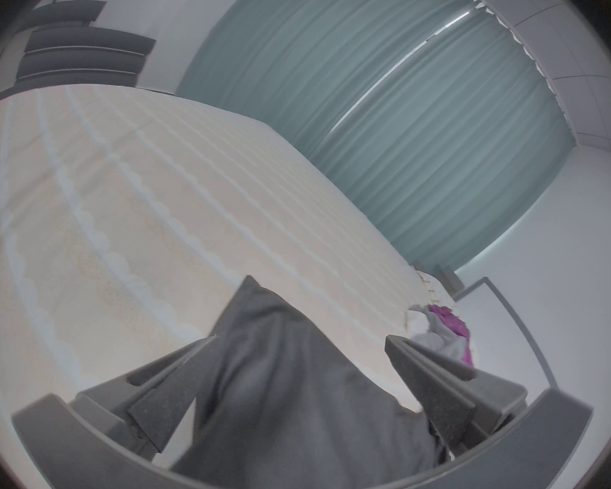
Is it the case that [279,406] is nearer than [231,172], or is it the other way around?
[279,406]

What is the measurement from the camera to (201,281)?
0.500ft

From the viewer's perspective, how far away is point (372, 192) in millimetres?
1369

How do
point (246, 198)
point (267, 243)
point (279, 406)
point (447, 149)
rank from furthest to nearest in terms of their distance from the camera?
point (447, 149) > point (246, 198) > point (267, 243) > point (279, 406)

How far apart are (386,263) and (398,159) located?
963mm

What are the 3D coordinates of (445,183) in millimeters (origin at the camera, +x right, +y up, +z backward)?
(1106, 491, -1181)

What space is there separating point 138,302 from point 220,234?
0.400ft

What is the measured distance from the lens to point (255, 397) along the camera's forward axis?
0.107 m

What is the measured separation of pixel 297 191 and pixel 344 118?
1080 mm

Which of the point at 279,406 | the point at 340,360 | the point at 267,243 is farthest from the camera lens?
the point at 267,243

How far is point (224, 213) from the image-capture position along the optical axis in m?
0.236

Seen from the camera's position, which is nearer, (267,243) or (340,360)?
(340,360)

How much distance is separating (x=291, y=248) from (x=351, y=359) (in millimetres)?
188

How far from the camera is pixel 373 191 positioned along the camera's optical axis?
4.470 feet

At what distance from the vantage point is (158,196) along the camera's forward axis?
17.2 centimetres

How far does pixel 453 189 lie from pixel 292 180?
1.401 m

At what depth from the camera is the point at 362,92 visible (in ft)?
3.488

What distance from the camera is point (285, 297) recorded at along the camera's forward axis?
0.213 meters

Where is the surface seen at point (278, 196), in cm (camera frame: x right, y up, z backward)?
(-6.0, 10.7, -39.2)

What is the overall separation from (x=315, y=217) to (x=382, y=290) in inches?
10.57

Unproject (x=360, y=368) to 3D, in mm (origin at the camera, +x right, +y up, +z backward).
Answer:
(76, -170, -210)

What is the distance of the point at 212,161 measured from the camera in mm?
303

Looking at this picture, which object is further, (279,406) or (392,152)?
(392,152)
